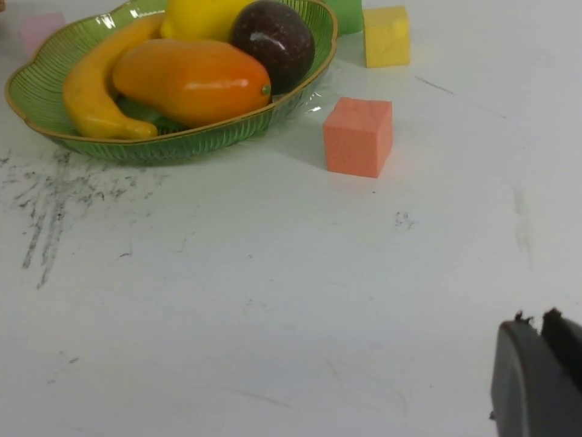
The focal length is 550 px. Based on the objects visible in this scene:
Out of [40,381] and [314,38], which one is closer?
[40,381]

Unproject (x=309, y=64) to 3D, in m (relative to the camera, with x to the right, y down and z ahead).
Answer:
(0.014, -0.116, 0.415)

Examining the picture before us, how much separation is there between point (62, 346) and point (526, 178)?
273 millimetres

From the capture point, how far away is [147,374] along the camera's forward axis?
26.2 centimetres

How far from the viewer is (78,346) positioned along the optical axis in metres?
0.28

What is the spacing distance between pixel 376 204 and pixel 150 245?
0.446 feet

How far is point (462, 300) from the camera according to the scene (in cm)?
26.6

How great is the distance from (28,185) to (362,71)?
0.27m

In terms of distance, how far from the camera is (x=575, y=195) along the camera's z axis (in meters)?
0.31

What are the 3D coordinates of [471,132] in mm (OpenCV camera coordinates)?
(121, -58, 366)

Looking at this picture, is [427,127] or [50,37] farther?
[50,37]

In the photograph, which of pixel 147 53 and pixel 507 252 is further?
pixel 147 53

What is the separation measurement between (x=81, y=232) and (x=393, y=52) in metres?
0.27

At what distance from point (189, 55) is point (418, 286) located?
215 millimetres

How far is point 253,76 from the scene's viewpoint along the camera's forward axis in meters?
0.37

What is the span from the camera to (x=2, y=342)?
28.9cm

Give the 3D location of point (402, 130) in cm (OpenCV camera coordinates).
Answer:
(7.7, -6.1, 38.0)

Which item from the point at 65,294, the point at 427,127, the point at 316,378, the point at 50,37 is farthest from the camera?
the point at 50,37

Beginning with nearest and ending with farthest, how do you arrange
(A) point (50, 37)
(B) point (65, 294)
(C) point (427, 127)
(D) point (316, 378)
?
(D) point (316, 378) → (B) point (65, 294) → (C) point (427, 127) → (A) point (50, 37)

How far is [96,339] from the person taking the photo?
0.924 feet

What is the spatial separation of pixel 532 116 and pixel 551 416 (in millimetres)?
339

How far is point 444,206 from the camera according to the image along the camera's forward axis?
31.7 cm

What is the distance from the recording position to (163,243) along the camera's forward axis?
32.7cm
